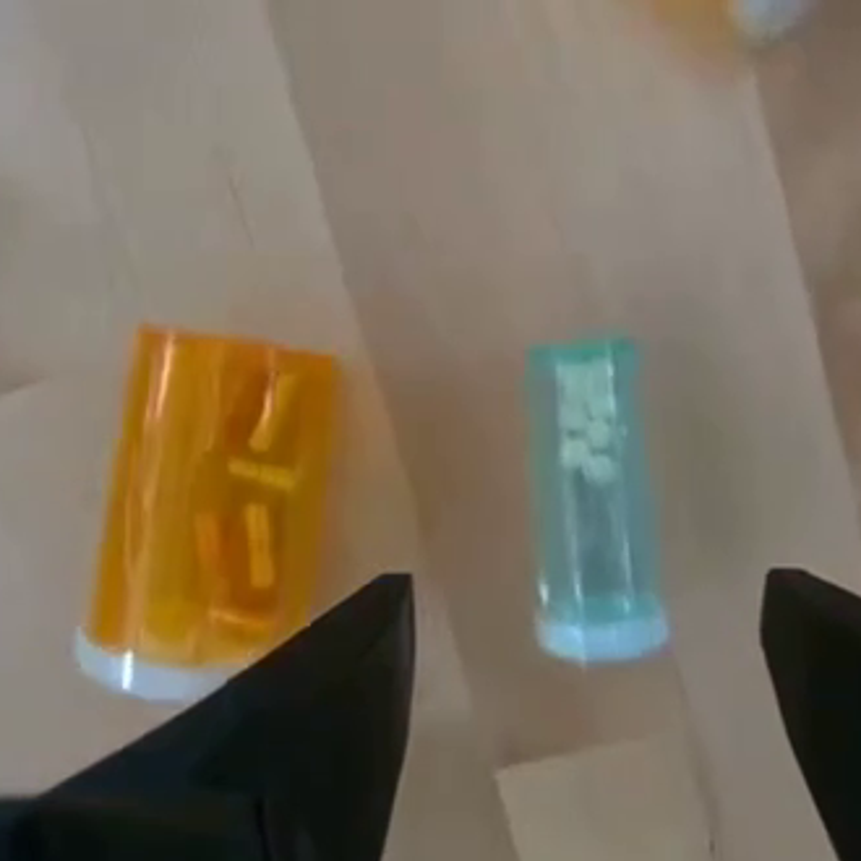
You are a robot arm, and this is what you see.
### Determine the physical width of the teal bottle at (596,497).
2.7 centimetres.

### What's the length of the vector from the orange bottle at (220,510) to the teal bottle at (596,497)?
7.9 centimetres.

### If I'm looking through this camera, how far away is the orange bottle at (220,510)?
16.3 centimetres.

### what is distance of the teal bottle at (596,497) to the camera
18.7 centimetres.

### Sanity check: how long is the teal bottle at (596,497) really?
7.0 centimetres.

